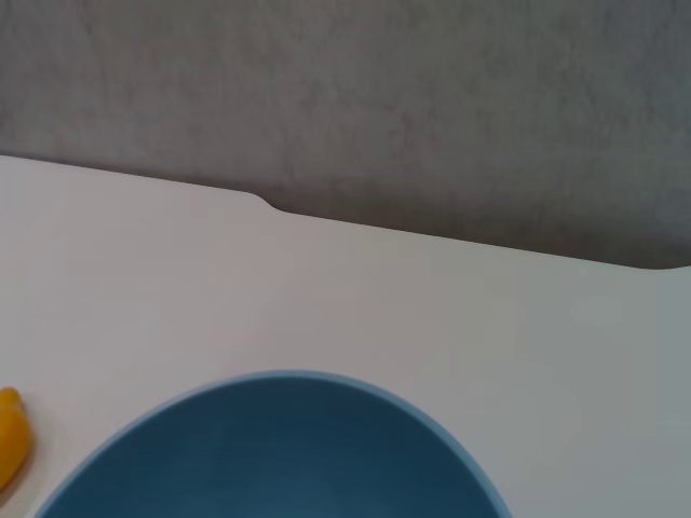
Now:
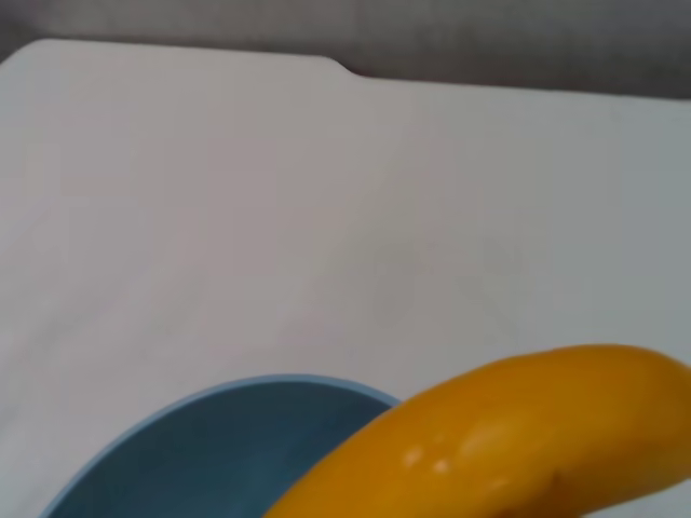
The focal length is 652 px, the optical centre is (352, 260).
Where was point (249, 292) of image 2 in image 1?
[154, 373]
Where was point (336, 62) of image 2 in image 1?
[260, 197]
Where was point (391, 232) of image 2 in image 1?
[292, 331]
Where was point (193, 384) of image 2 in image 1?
[86, 449]
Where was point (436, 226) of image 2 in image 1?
[332, 328]
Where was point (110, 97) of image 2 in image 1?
[47, 205]
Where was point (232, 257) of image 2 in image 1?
[142, 342]
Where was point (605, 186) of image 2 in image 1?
[473, 308]
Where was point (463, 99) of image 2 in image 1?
[365, 235]
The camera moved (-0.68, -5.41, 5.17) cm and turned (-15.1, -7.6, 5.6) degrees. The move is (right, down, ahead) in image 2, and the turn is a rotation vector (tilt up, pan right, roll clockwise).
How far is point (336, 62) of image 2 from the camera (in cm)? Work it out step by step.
In image 1: (260, 197)
Lens distortion: small
Without the rotation = (260, 197) rotated by (15.1, 7.6, -5.6) degrees = (330, 22)
Disparity in y = 22 − 62 = -40 px
Pixels from centre = 22 − 260 = -238 px
Depth = (focal length × move down − pixels from centre × move ahead) / disparity = (652 × (-5.41) − (-238) × 5.17) / (-40) = (-3527.32 − (-1230.46)) / (-40) = -2296.86 / (-40) = 57.4 cm
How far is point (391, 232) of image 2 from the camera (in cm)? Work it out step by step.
In image 1: (292, 331)
Lens distortion: small
Without the rotation = (292, 331) rotated by (15.1, 7.6, -5.6) degrees = (378, 159)
Disparity in y = 159 − 232 = -73 px
Pixels from centre = 159 − 260 = -101 px
Depth = (focal length × move down − pixels from centre × move ahead) / disparity = (652 × (-5.41) − (-101) × 5.17) / (-73) = (-3527.32 − (-522.17)) / (-73) = -3005.15 / (-73) = 41.2 cm
